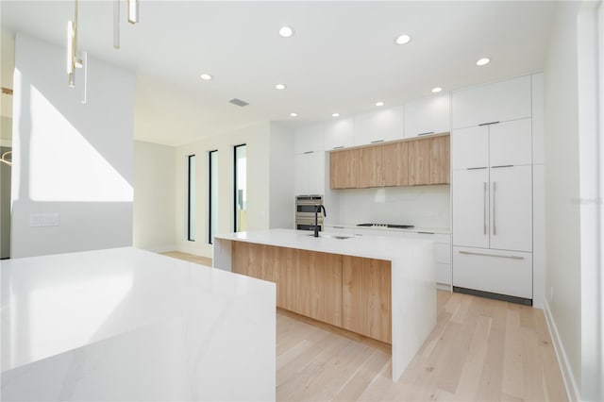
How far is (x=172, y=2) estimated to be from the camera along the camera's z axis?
81.0 inches

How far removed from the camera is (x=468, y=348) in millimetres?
2176

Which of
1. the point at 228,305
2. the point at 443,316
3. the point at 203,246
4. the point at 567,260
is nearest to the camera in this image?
the point at 228,305

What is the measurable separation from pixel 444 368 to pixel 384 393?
550 millimetres

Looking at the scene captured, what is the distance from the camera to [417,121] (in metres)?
3.97

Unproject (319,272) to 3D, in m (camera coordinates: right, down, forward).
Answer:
(0.16, 0.66, 2.52)

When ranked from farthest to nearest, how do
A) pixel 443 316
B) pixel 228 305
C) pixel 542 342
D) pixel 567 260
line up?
pixel 443 316, pixel 542 342, pixel 567 260, pixel 228 305

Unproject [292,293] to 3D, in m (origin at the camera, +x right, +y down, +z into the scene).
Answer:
(-0.10, 0.93, 2.73)

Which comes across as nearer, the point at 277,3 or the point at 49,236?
the point at 277,3

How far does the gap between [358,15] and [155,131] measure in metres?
4.88

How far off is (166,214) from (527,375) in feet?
23.1

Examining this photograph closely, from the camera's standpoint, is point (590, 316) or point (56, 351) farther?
point (590, 316)

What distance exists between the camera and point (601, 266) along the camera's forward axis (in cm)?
139

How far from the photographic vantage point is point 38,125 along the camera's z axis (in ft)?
8.05

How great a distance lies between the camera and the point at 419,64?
9.78ft

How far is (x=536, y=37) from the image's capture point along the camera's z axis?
8.20ft

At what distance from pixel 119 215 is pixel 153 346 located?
272 cm

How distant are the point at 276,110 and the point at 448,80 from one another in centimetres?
249

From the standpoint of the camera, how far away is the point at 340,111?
14.8 ft

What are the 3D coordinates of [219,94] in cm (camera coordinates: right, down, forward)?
(-115, -148, 381)

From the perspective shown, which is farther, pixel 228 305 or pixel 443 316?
pixel 443 316

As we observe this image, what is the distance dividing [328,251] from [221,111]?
11.5 feet

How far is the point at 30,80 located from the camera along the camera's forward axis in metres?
2.43
